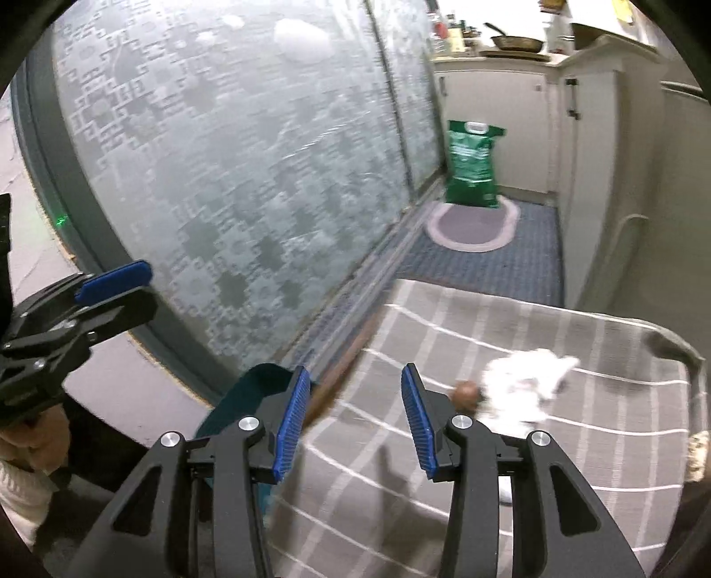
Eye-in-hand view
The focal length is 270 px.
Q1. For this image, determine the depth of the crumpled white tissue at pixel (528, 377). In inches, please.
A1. 5.2 inches

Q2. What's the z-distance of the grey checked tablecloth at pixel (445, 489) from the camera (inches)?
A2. 4.5 inches

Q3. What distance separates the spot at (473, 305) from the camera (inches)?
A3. 7.7 inches

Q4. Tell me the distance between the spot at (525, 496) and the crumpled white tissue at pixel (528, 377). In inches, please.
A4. 4.1 inches

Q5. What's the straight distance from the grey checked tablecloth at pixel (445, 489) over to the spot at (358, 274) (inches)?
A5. 28.4 inches

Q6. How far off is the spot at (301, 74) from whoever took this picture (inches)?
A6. 17.4 inches

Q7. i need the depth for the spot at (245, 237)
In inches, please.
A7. 18.6 inches

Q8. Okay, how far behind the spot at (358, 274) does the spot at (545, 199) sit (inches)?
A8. 9.5 inches

